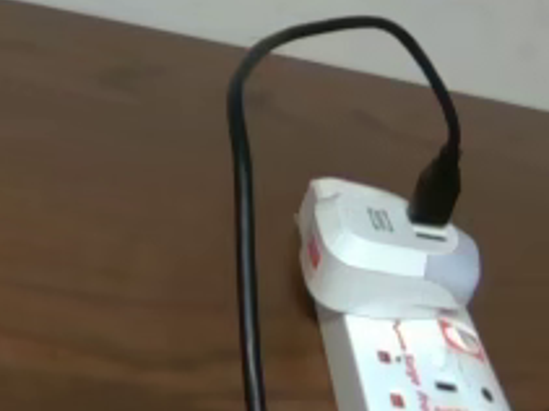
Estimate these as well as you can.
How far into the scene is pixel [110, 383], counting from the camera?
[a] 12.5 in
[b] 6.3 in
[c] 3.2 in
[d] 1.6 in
[a] 12.5 in
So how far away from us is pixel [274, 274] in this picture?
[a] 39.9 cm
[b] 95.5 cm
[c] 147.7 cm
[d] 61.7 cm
[a] 39.9 cm
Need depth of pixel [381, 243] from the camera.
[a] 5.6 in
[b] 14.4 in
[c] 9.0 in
[b] 14.4 in
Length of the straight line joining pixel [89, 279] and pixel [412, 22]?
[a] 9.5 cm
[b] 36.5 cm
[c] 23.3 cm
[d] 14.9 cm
[b] 36.5 cm
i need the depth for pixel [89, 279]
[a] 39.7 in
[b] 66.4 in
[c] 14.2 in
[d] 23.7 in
[c] 14.2 in
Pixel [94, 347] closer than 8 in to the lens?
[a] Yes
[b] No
[b] No
